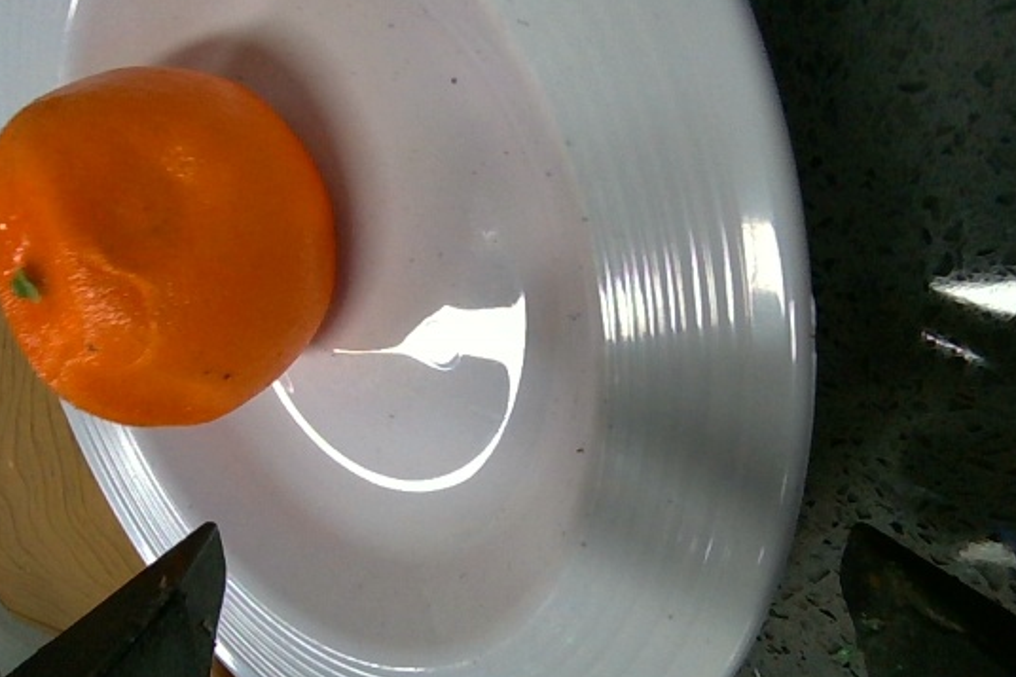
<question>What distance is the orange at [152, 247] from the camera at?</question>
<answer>roughly 13.4 centimetres</answer>
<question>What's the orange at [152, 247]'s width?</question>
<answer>roughly 7.2 centimetres</answer>
